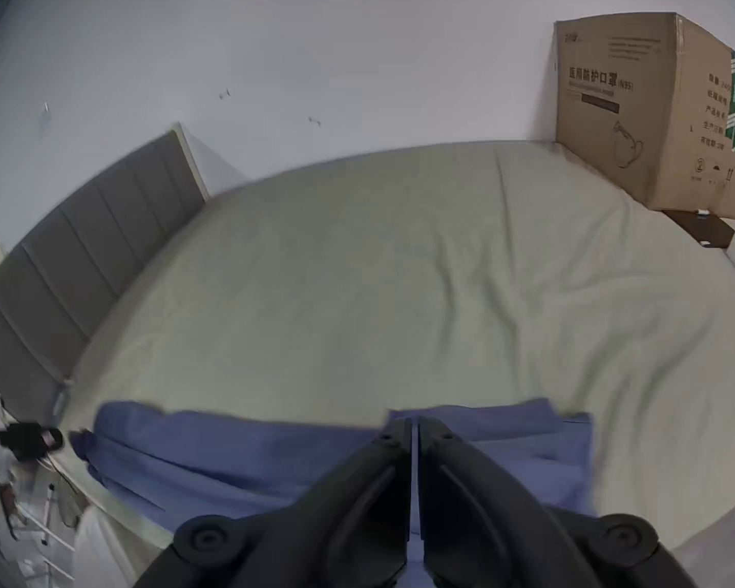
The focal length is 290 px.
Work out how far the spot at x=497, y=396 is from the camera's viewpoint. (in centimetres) about 26.5 centimeters
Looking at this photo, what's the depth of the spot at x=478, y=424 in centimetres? about 24.6 centimeters
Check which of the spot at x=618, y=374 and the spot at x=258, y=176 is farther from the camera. the spot at x=258, y=176
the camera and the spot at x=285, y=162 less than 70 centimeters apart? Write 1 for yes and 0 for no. 0
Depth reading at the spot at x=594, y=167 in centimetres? about 65.4 centimeters
